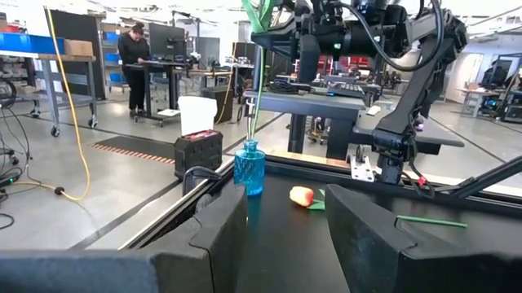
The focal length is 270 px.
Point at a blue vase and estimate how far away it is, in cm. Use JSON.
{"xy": [249, 166], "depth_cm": 52.5}
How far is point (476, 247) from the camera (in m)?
0.430
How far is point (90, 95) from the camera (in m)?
3.616
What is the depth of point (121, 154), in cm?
289.0
